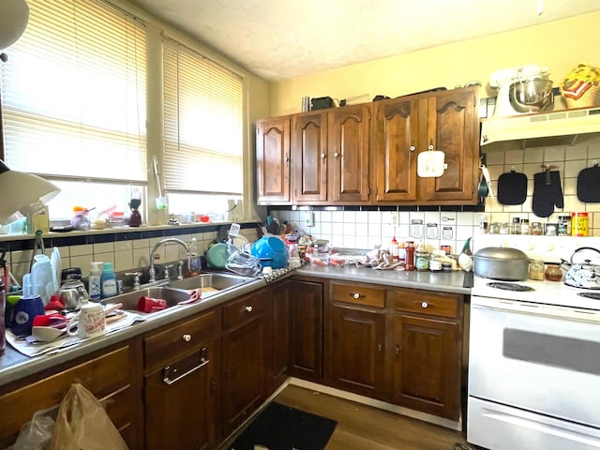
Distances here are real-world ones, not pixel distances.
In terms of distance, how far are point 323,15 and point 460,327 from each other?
204 cm

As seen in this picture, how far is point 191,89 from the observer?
2.30 m

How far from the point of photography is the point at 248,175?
2.90 meters

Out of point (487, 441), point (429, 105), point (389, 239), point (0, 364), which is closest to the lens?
point (0, 364)

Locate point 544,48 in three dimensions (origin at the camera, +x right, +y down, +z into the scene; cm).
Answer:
(160, -116, 211)

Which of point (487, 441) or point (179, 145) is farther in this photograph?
point (179, 145)

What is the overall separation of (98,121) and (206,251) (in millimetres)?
1076

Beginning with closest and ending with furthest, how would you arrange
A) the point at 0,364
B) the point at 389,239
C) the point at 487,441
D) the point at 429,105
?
1. the point at 0,364
2. the point at 487,441
3. the point at 429,105
4. the point at 389,239

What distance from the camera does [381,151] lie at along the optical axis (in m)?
2.30

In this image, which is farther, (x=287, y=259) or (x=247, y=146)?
(x=247, y=146)

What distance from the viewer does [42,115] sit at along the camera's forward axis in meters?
1.54

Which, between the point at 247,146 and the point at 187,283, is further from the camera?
the point at 247,146

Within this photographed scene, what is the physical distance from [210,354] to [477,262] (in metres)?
1.70

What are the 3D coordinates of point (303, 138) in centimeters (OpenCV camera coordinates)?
(3, -69, 258)

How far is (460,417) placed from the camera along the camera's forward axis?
1.96 metres

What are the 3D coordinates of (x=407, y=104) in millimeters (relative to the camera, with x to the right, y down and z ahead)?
(731, -821, 2197)

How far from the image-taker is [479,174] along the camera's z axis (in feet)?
6.67

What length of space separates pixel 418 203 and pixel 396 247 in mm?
421

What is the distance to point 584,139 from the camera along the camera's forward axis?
1.87 metres

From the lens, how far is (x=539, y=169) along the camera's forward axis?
213 centimetres

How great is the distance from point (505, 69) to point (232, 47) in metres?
1.88

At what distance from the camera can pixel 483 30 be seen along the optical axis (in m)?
2.18

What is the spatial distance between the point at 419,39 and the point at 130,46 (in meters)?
1.91
